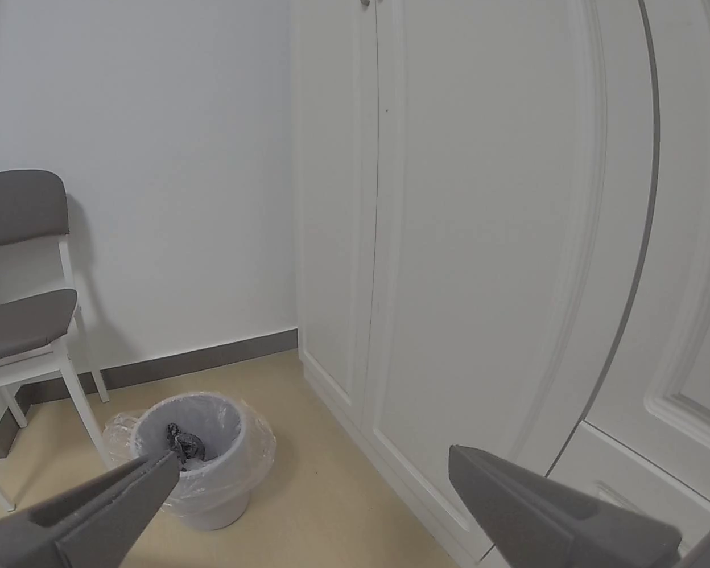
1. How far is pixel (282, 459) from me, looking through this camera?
68.3 cm
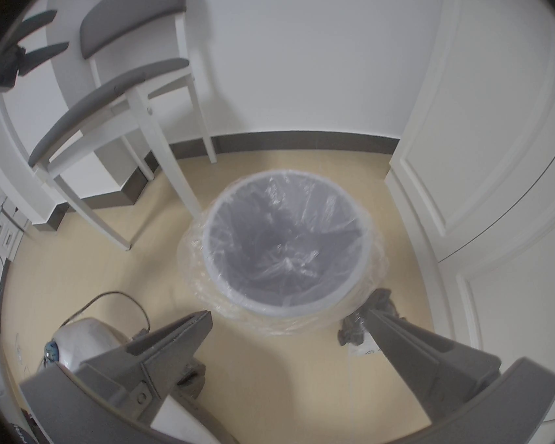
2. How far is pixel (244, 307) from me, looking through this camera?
16.8 cm
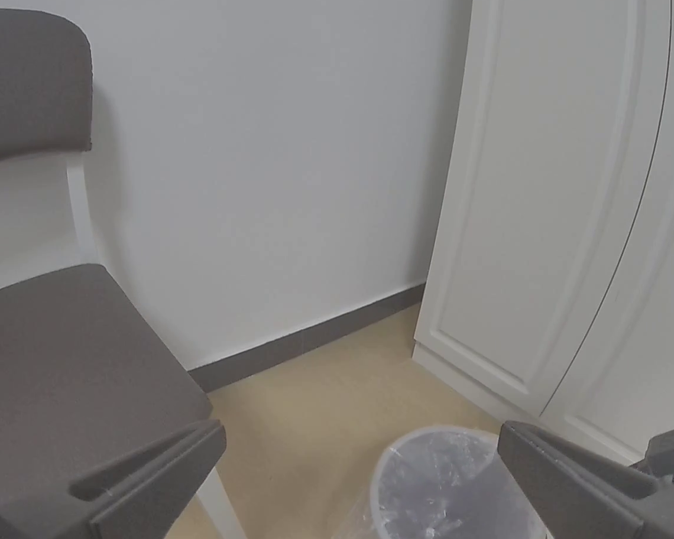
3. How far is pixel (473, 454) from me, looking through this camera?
37.9 cm
